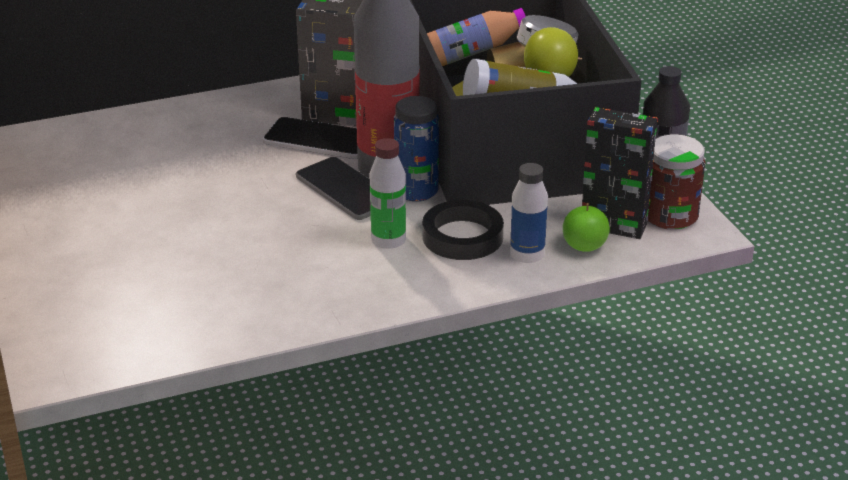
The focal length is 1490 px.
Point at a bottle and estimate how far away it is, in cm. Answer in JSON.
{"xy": [474, 35], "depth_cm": 219.5}
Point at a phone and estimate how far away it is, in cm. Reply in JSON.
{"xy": [313, 137], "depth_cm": 217.6}
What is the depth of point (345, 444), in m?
2.661
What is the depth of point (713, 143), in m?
3.533
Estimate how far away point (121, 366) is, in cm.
175.2
